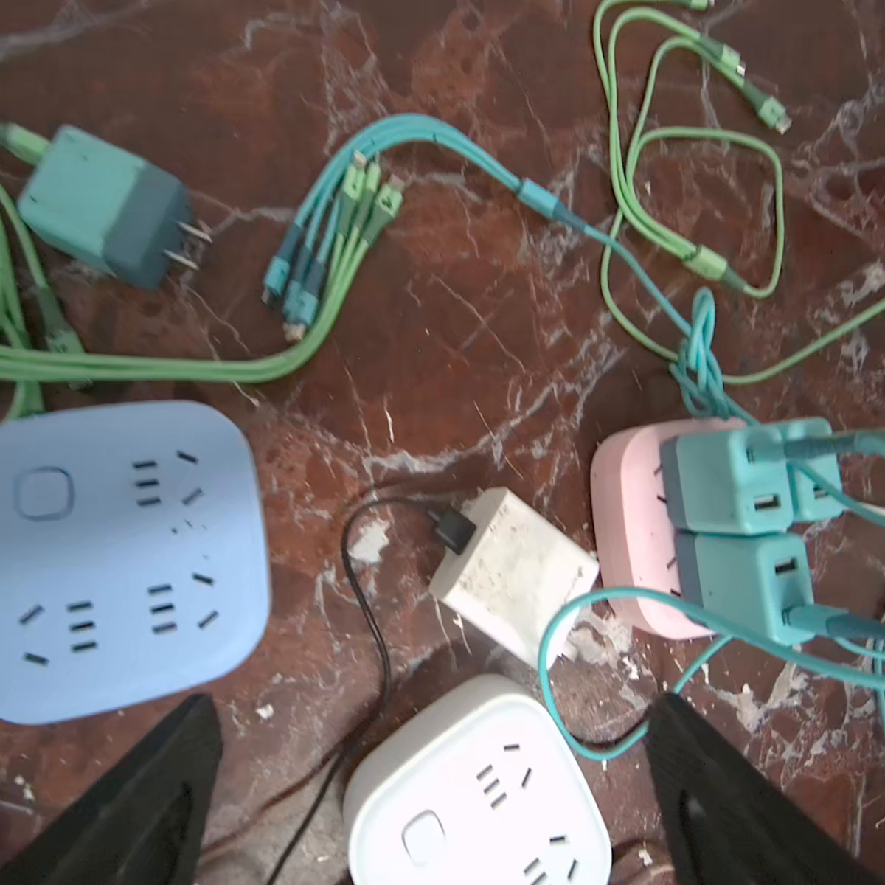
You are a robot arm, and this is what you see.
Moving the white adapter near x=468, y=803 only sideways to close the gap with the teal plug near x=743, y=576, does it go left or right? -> Right
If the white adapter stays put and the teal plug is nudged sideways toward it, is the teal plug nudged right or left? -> Left
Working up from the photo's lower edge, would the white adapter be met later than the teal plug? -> No
